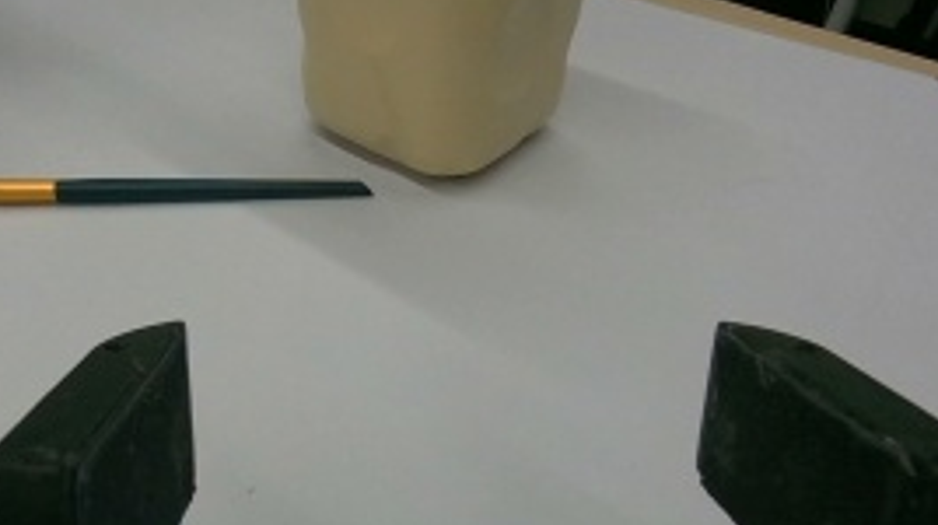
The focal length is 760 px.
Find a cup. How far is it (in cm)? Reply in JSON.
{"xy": [446, 22], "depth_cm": 23.4}
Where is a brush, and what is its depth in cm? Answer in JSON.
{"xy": [159, 187], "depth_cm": 26.7}
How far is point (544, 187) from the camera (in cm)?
28.1
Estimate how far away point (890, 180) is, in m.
0.294
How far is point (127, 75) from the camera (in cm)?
33.4
